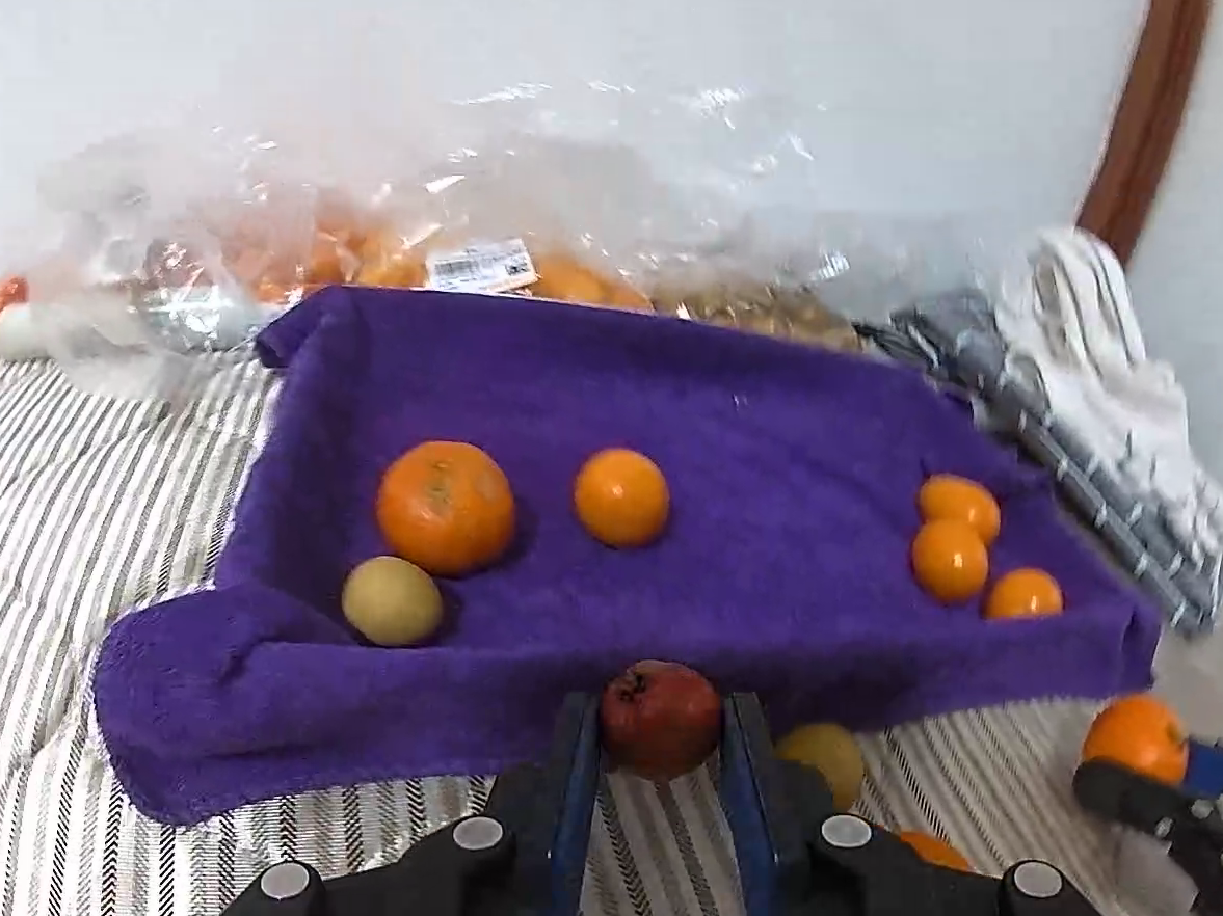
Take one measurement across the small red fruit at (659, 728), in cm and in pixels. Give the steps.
Real span: about 2.2 cm
Endpoints: (657, 781), (663, 662)
Apparent span = sqrt((663 - 657)^2 + (781 - 662)^2) = 119 px
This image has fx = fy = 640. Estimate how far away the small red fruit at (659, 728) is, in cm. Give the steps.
Depth = focal length * real span / apparent span = 640 * 2.2 / 119 = 11.8 cm
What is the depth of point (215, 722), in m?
0.101
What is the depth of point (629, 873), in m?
0.137
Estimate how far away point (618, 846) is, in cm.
14.2
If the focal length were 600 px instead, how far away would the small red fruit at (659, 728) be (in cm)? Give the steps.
Depth = focal length * real span / apparent span = 600 * 2.2 / 119 = 11.1 cm
